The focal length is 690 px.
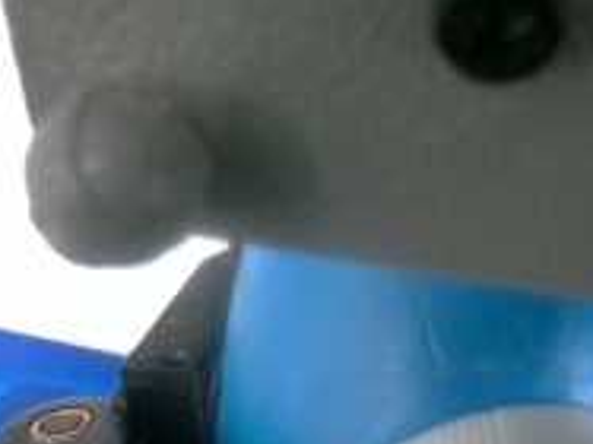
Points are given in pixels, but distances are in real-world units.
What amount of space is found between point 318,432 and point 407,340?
16 mm

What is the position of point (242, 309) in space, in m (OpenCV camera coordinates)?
(-0.007, 0.012, 0.097)

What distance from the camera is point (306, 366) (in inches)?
3.34

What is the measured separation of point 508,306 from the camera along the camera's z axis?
0.245 ft

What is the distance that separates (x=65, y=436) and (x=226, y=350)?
0.91 inches

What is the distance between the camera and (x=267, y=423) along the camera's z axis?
0.09 meters

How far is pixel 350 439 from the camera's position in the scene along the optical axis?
79 mm

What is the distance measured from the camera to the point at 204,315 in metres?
0.11

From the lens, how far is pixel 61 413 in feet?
0.31

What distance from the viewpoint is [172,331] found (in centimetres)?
10.5

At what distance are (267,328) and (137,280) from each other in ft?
0.94

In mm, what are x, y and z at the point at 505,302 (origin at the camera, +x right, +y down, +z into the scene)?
(24, 9, 75)

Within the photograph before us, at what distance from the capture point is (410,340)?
7.7 cm

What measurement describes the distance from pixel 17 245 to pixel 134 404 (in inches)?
11.79

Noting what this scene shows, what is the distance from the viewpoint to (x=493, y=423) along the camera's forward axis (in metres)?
0.07

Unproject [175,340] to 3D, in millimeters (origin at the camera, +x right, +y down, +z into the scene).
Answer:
(-17, 17, 102)
